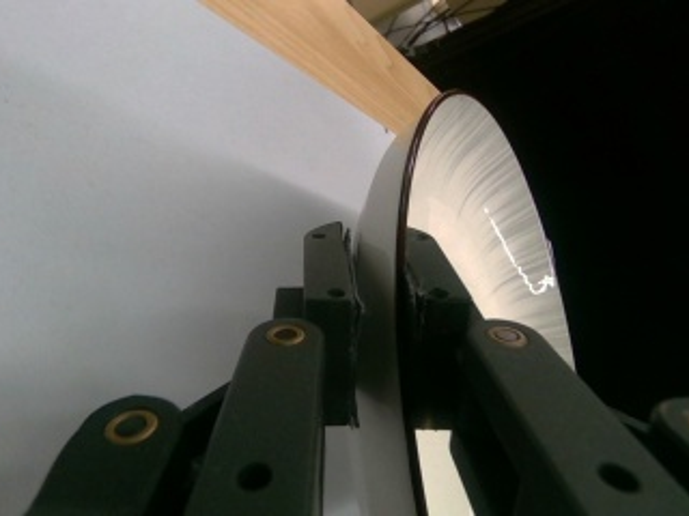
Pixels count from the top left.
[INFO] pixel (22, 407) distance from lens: 10 centimetres
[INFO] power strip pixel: Can't see any power strip
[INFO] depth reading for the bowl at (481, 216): 23 centimetres
